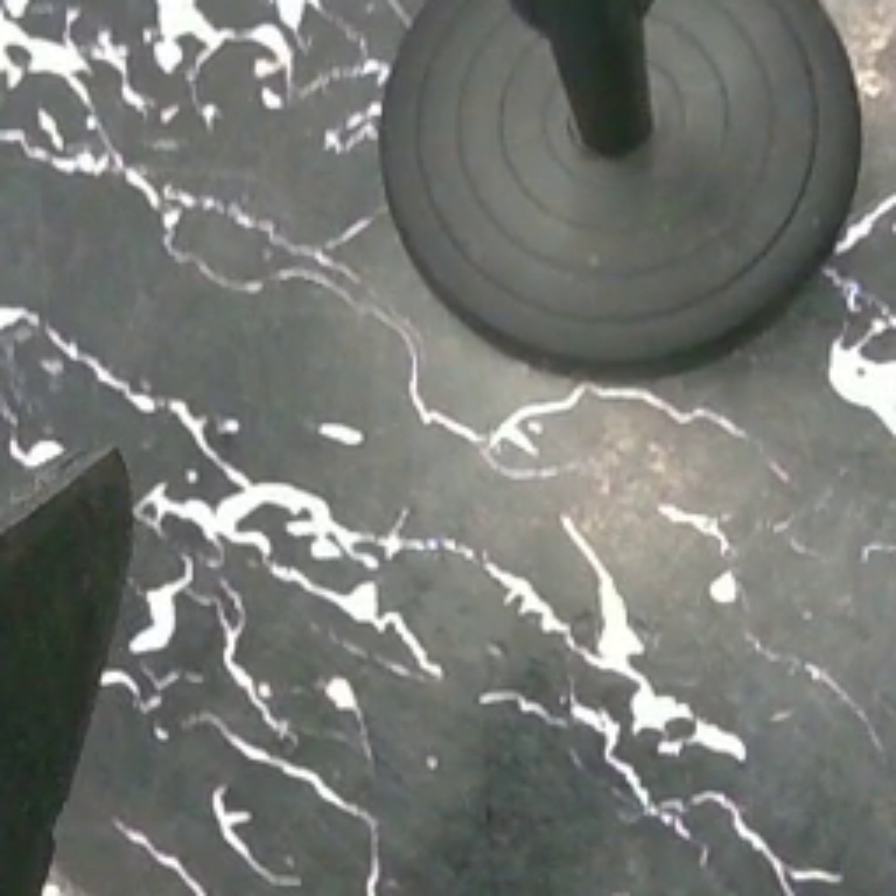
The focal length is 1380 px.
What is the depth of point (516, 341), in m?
0.315
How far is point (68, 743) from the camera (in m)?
0.133
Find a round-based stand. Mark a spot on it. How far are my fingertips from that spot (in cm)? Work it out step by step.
Where the fingertips would meet: at (527, 490), depth ≈ 14.9 cm
Round-based stand: at (645, 260), depth ≈ 30.6 cm
Ahead = object depth − fingertip depth = 30.6 − 14.9 = 15.7 cm
Right of the fingertips ≈ 2.4 cm
Down from the fingertips ≈ -3.2 cm
Total distance = √(ahead² + right² + down²) = √(15.7² + 2.4² + (-3.2)²) = 16.2 cm
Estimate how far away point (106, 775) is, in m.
0.319
